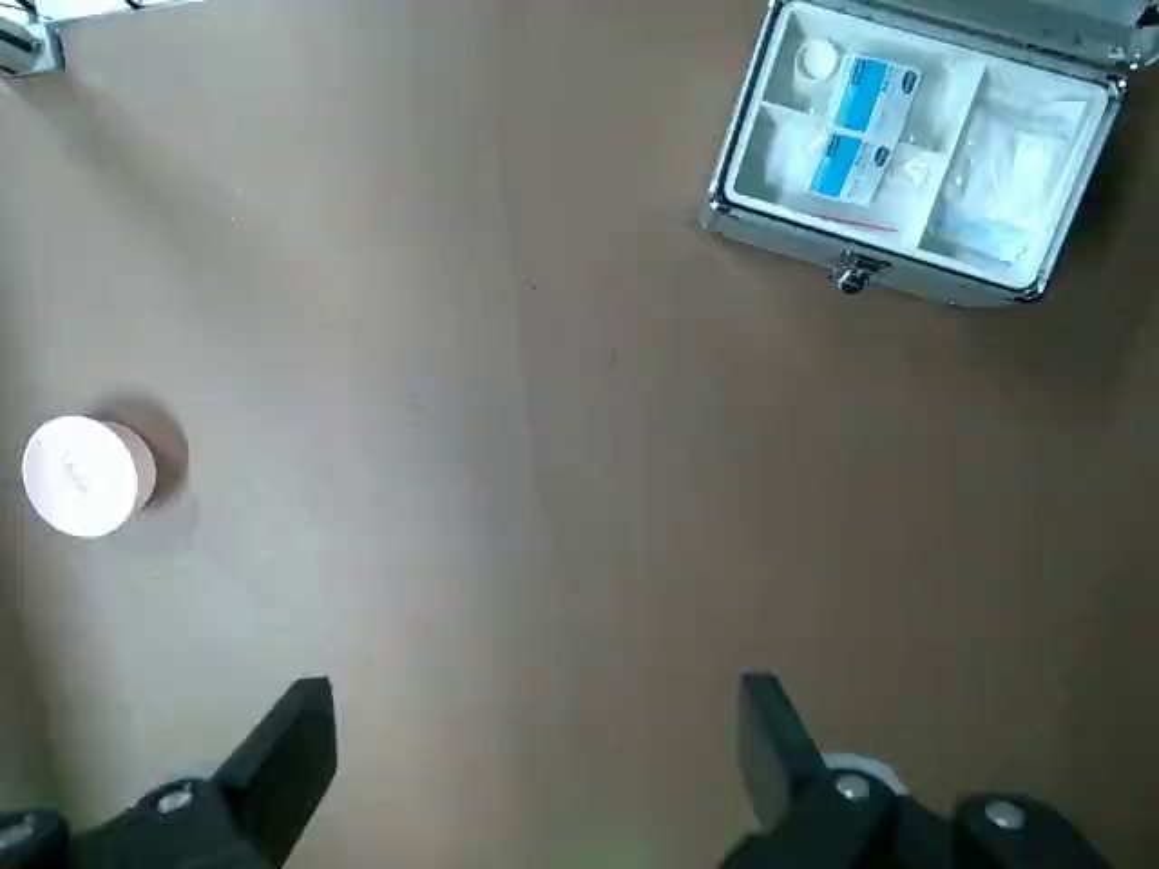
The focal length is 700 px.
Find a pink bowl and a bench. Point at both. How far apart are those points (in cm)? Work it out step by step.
Pink bowl: at (89, 477), depth ≈ 72.5 cm
Bench: at (542, 455), depth ≈ 67.4 cm
Gap across the image ≈ 47.6 cm
Depth gap = 72.5 - 67.4 = 5.1 cm
Straight-line distance = √(gap across the image² + depth gap²) = √(47.6² + 5.1²) = 47.9 cm
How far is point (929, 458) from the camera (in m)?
0.636
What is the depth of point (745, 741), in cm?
13.3
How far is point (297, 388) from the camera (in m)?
0.691
